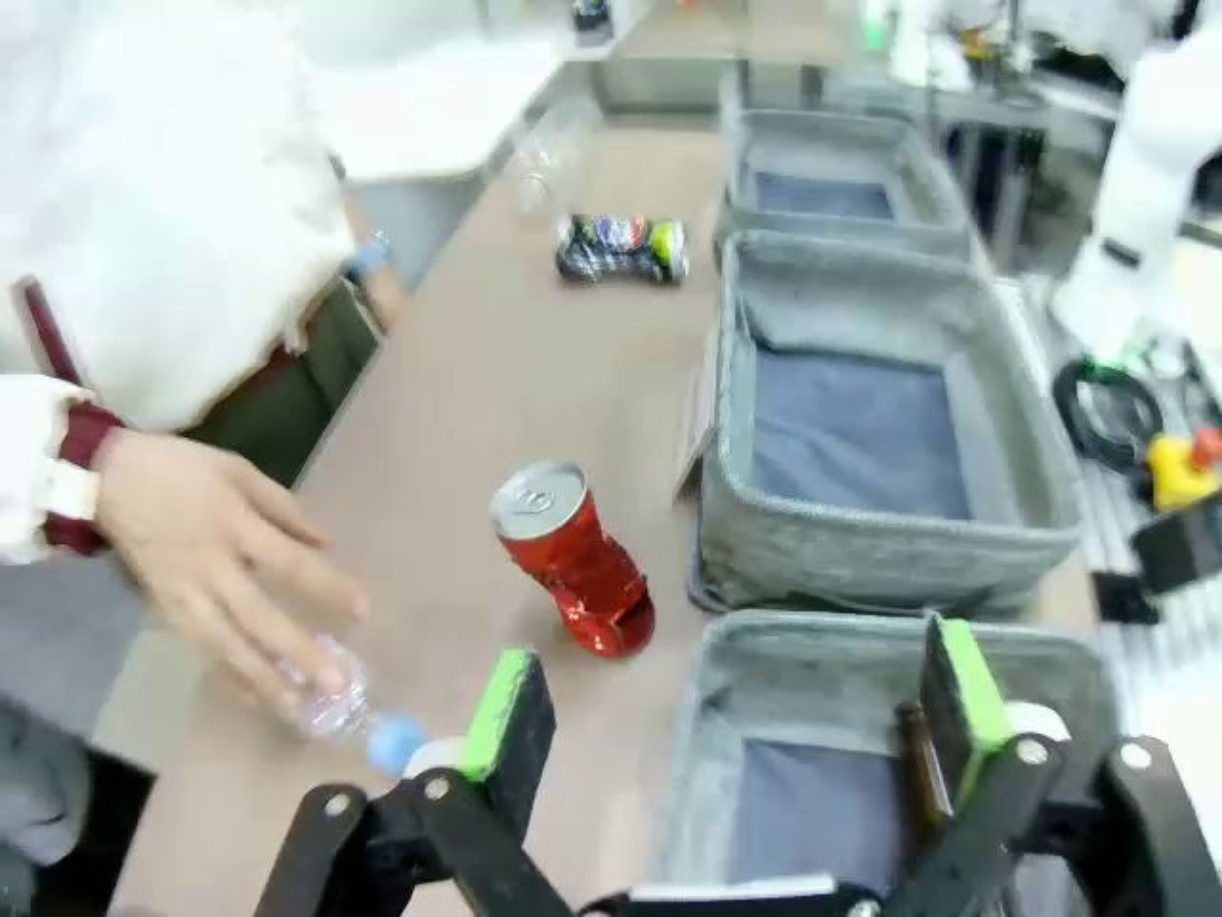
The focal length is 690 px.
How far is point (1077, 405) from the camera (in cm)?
66.3
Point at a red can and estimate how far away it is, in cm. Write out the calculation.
Location: (573, 558)
Edge pixels: (540, 584), (615, 541)
Apparent size = √((615 − 540)² + (584 − 541)²) = 86 px
Actual size ≈ 4.4 cm
Depth = focal length × actual size / apparent size = 690 × 4.4 / 86 = 35.3 cm
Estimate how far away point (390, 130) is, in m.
1.029
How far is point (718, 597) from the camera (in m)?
0.417
